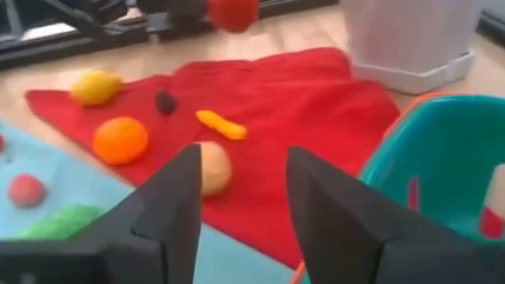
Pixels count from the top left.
Q: If a curtain were drawn across the photo starting from the right edge, would the red berry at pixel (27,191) be hidden before the centre is?
A: no
Q: If this photo were flipped top-to-bottom, on which side of centre would the red berry be: left or right?
A: left
